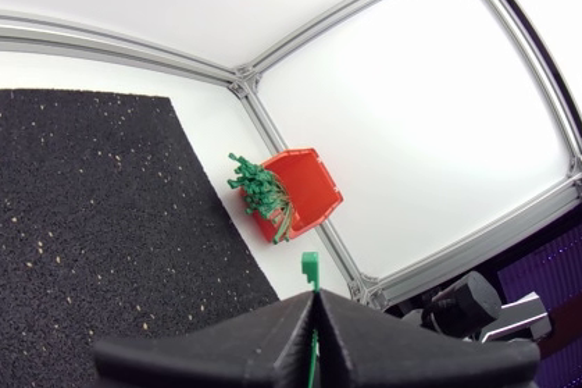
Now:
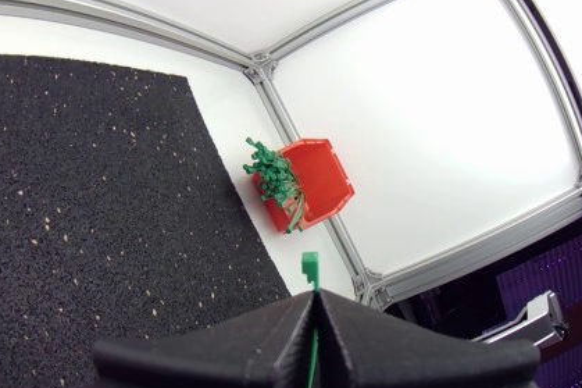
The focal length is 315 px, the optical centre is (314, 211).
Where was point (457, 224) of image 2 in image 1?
[449, 223]
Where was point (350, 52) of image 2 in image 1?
[331, 60]
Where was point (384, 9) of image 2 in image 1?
[362, 14]
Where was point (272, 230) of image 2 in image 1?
[262, 241]
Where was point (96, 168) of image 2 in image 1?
[84, 193]
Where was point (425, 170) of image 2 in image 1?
[413, 172]
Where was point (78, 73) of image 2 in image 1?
[62, 102]
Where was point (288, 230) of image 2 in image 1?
[275, 241]
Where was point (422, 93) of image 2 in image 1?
[406, 96]
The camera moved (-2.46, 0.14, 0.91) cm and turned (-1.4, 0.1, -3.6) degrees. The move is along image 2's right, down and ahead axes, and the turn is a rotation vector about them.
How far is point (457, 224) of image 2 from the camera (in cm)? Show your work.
Match in image 1: (449, 223)
Lens distortion: too large to triangulate
Depth ≈ 79.3 cm
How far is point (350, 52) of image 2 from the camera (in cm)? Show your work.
Match in image 1: (331, 60)
Lens distortion: too large to triangulate
Depth ≈ 76.0 cm
